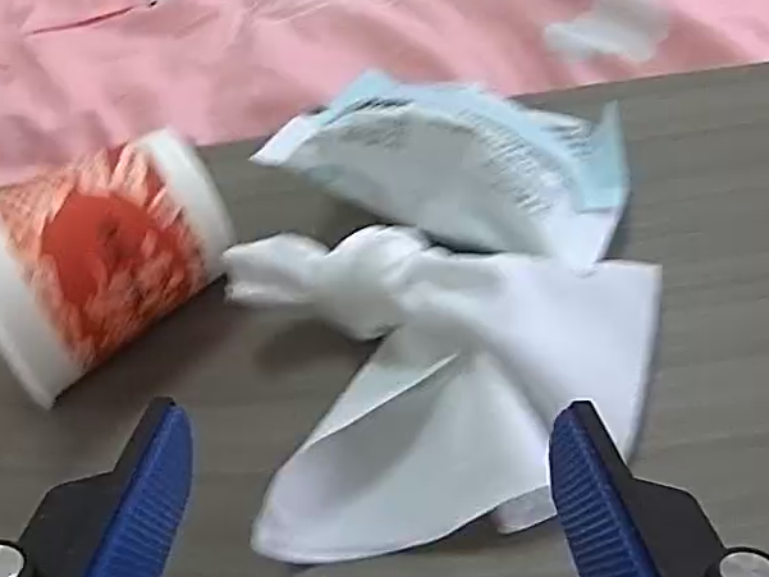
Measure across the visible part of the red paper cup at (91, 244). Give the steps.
Physical size ≈ 5.7 cm
Edges: (46, 173), (145, 328)
Size in the image = sqrt((145 - 46)^2 + (328 - 173)^2) = 184 px
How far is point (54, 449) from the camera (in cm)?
23.4
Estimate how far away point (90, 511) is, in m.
0.09
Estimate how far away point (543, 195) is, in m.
0.22
